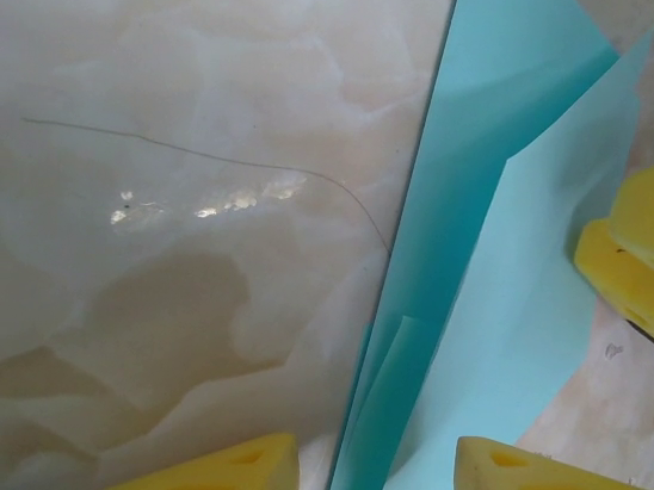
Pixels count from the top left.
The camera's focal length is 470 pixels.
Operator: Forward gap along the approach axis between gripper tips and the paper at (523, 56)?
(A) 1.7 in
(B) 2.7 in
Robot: (B) 2.7 in
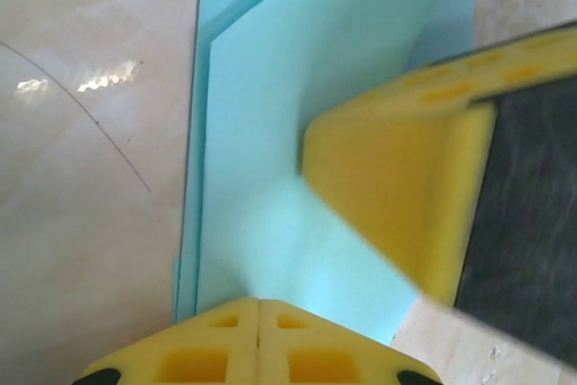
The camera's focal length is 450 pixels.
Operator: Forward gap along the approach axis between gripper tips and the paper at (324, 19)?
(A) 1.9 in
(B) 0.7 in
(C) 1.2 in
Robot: (C) 1.2 in
